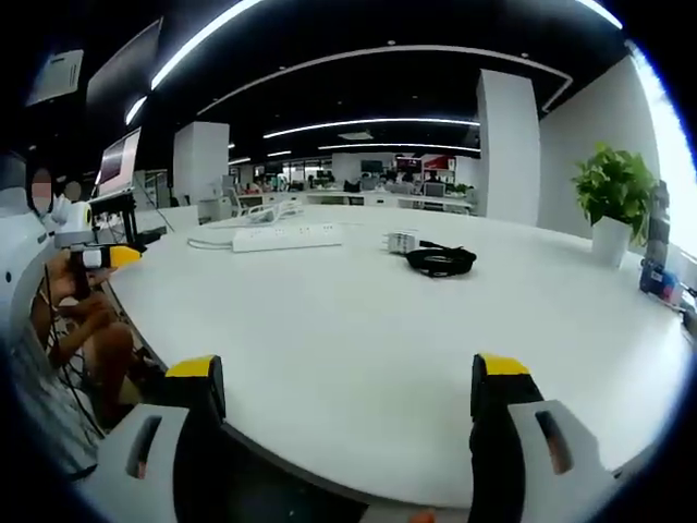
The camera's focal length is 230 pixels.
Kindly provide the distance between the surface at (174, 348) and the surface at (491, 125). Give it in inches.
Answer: 127.5
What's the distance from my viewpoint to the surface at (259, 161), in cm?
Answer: 541.7
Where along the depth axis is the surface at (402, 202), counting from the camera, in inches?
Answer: 103.1
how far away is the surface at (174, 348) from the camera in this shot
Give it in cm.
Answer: 13.3
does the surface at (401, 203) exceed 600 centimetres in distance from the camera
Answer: No.
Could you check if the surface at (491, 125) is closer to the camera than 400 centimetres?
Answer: Yes.
